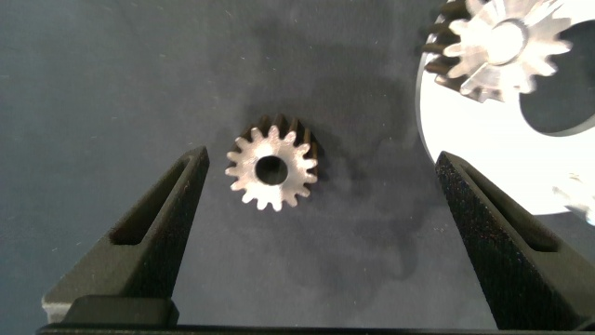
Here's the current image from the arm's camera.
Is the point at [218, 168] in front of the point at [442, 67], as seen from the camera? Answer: Nope.
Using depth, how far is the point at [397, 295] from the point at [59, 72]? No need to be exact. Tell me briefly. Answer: roughly 9 in
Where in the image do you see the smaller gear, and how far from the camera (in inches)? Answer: [272, 167], 6 in
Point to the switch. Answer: No switch in view, so I can't say.
